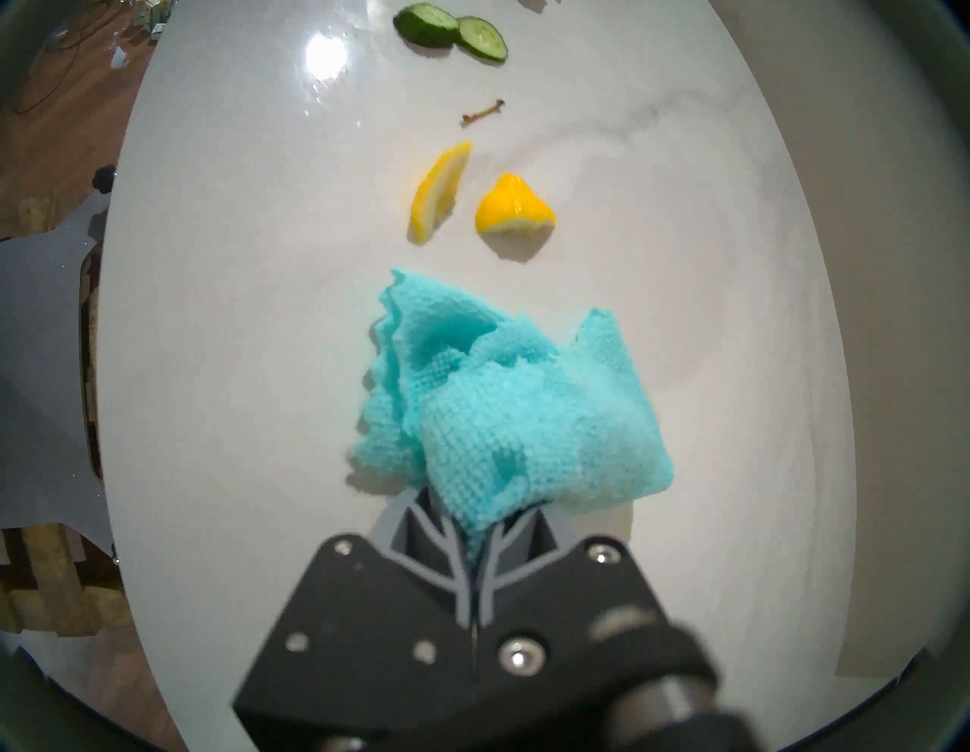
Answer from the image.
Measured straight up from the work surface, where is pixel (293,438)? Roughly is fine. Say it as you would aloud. Zero centimetres.
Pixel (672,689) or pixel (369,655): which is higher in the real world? Pixel (672,689).
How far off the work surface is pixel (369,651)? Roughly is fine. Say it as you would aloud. Six centimetres.
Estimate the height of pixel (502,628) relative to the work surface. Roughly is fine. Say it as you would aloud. Six centimetres.
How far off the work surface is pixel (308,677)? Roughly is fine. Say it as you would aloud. Six centimetres.
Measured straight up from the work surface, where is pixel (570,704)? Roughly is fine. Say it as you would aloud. Eight centimetres.
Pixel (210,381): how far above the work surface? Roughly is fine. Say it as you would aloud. Zero centimetres.
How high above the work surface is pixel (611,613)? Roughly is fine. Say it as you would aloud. Seven centimetres.
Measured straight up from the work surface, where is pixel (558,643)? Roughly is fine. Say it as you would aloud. Seven centimetres.
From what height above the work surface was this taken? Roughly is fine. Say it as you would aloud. Eleven centimetres.
